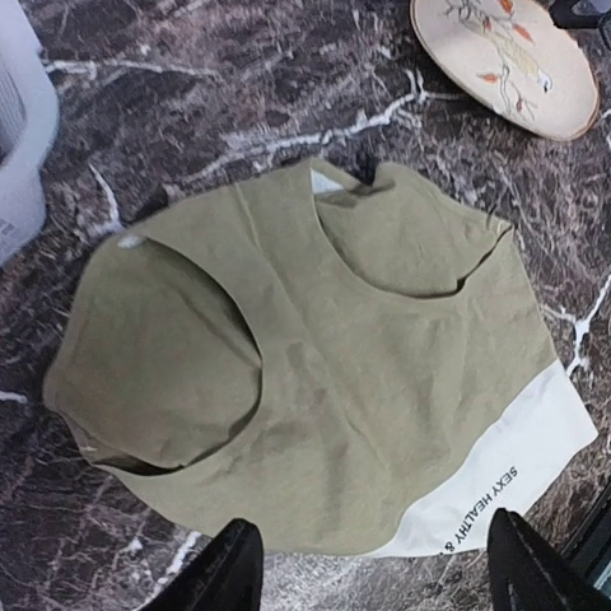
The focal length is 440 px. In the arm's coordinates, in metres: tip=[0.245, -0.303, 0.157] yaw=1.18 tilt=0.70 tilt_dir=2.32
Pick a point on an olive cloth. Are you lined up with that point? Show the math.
Olive cloth: pixel (307, 353)
Going straight down, the gripper lands at: (286, 459)
Gap right in the picture ~ 0.012 m
Gap up in the picture ~ 0.060 m
Picture right, in the arm's axes = (cos(yaw), sin(yaw)) = (cos(1.18), sin(1.18)) = (0.381, 0.925)
Picture up, in the arm's axes = (-sin(yaw), cos(yaw)) = (-0.925, 0.381)
Move = gap right * picture right + gap up * picture up = 0.012 * (0.381, 0.925) + 0.060 * (-0.925, 0.381) = (-0.051, 0.034) m
Target = tip + move = (0.245, -0.303) + (-0.051, 0.034) = (0.194, -0.269) m
Length of the move = sqrt((-0.051)**2 + 0.034**2) = 0.061 m
Lined up (within 0.02 m)? 0.061 >= 0.02, so no
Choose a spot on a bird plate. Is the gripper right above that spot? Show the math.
Bird plate: pixel (502, 50)
Going straight down, the gripper lands at: (286, 459)
Gap right in the picture ~ 0.175 m
Gap up in the picture ~ 0.328 m
Picture right, in the arm's axes = (cos(yaw), sin(yaw)) = (cos(1.18), sin(1.18)) = (0.381, 0.925)
Picture up, in the arm's axes = (-sin(yaw), cos(yaw)) = (-0.925, 0.381)
Move = gap right * picture right + gap up * picture up = 0.175 * (0.381, 0.925) + 0.328 * (-0.925, 0.381) = (-0.237, 0.287) m
Target = tip + move = (0.245, -0.303) + (-0.237, 0.287) = (0.008, -0.016) m
Length of the move = sqrt((-0.237)**2 + 0.287**2) = 0.372 m
Lined up (within 0.02 m)? 0.372 >= 0.02, so no
